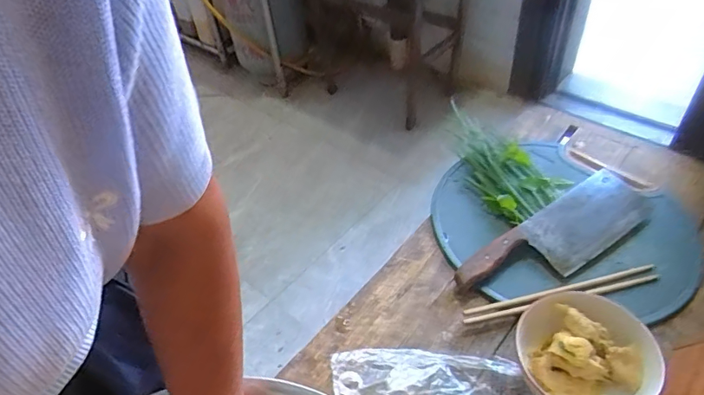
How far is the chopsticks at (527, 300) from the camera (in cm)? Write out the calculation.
Edges: (462, 322), (657, 274)
True size ~ 25.3 cm
Size in pixels = sqrt((657 - 462)**2 + (322 - 274)**2) = 201 px
Focal length ~ 490 px
Depth = focal length * true size / size in pixels = 490 * 25.3 / 201 = 61.7 cm
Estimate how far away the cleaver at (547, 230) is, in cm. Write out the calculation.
Edges: (463, 289), (625, 181)
True size ~ 26.5 cm
Size in pixels = sqrt((625 - 463)**2 + (289 - 181)**2) = 195 px
Depth = focal length * true size / size in pixels = 490 * 26.5 / 195 = 66.6 cm
